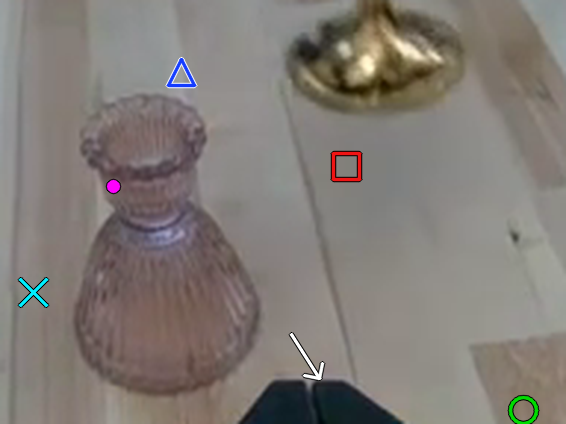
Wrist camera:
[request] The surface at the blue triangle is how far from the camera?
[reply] About 47.0 cm
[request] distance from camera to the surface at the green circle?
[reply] About 33.1 cm
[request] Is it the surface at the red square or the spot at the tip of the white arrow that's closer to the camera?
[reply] The spot at the tip of the white arrow
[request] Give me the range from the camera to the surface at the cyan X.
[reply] About 36.8 cm
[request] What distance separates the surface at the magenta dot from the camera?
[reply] About 29.4 cm
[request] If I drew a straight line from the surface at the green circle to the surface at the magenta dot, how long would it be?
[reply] About 15.9 cm
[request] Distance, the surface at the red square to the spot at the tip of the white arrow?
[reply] About 11.3 cm
